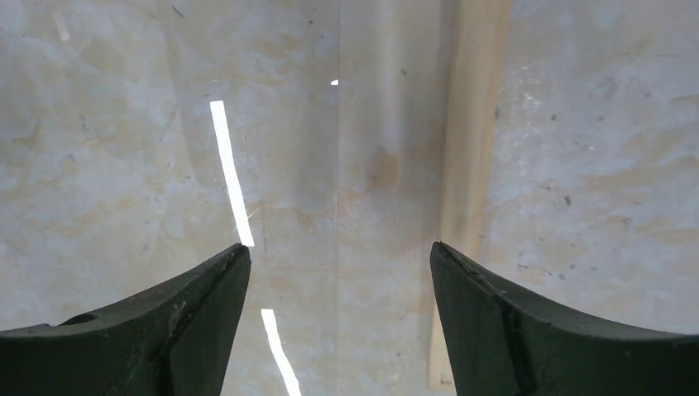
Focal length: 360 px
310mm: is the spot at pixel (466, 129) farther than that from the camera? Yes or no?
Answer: No.
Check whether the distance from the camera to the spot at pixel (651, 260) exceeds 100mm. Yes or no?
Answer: Yes.
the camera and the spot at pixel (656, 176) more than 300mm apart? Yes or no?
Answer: No.
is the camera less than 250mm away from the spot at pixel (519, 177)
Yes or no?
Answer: Yes.
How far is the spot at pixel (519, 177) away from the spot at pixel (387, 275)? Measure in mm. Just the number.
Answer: 87
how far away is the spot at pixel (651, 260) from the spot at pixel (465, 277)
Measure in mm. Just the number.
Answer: 129
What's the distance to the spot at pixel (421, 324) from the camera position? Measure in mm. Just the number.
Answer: 212
